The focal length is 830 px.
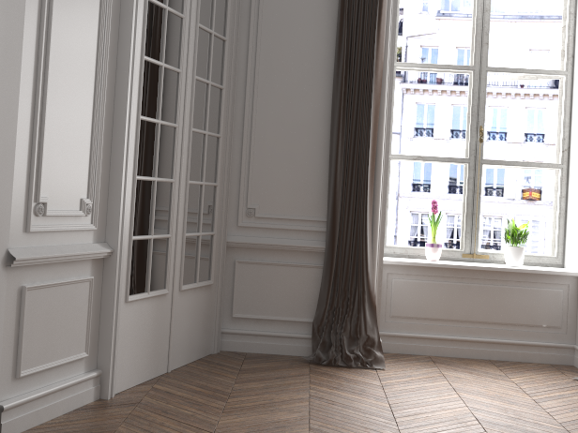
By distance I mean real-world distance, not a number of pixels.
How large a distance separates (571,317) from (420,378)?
1.51 metres

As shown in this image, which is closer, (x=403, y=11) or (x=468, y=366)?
(x=468, y=366)

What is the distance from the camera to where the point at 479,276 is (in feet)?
20.5

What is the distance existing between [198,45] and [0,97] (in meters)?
2.05

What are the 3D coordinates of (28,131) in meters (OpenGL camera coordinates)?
(-1.16, 0.38, -3.65)

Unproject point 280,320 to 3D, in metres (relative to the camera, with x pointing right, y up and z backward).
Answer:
(-0.06, -0.73, -5.92)

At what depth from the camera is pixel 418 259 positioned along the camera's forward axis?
6.55m

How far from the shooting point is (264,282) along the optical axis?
19.4 ft

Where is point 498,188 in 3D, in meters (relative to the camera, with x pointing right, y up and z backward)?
(2.36, 0.32, -9.38)

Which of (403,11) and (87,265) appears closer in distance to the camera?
(87,265)

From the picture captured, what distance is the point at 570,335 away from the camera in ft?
20.5

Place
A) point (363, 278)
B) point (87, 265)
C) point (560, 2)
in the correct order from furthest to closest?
1. point (560, 2)
2. point (363, 278)
3. point (87, 265)

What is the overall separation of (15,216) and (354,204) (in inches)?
108

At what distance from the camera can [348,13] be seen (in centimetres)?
582

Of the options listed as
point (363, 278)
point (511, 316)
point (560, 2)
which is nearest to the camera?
point (363, 278)

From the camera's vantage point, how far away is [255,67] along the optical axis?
19.3ft

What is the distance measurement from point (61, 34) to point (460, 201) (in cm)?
637

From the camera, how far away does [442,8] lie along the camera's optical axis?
9392mm

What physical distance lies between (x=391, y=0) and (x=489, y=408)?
2.86 meters

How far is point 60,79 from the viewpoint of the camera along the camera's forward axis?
386cm

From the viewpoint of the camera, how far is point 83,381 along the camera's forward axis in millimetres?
4214

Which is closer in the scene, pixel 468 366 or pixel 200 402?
pixel 200 402

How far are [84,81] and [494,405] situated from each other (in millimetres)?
2887
